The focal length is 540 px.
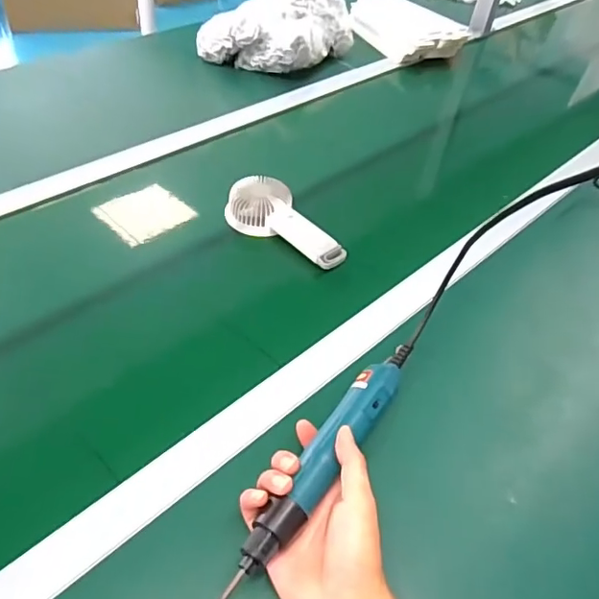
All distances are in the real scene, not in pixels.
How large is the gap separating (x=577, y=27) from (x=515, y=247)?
200.3 centimetres

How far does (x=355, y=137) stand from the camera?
3.757 feet

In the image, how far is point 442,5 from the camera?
1401 millimetres

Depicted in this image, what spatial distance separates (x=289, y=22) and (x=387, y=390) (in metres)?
0.77

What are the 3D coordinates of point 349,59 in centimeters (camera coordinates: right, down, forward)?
(10.0, -48.0, 107.5)

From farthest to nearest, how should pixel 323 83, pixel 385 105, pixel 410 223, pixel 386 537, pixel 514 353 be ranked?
pixel 410 223
pixel 385 105
pixel 323 83
pixel 514 353
pixel 386 537

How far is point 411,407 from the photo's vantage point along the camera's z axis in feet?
1.86

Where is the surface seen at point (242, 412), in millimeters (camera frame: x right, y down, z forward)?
(-53, 105, 504)

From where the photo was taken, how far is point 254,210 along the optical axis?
0.68m

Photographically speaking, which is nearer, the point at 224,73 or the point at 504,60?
the point at 224,73

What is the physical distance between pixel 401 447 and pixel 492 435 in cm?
9.6

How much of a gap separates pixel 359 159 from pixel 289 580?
3.191 feet

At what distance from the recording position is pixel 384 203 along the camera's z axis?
57.12 inches

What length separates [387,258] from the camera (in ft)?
4.98

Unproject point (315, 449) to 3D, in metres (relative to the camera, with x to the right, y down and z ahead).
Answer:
(0.012, 0.117, 0.425)

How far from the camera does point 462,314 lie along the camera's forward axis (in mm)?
617

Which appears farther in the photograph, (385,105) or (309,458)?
(385,105)

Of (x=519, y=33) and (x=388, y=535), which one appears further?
(x=519, y=33)

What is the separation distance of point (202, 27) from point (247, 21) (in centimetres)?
10.3

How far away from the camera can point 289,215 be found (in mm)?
670

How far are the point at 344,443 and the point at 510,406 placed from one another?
0.25 meters

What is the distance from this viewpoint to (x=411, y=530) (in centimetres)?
52.1

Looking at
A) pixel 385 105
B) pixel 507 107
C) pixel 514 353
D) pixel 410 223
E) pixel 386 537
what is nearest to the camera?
pixel 386 537
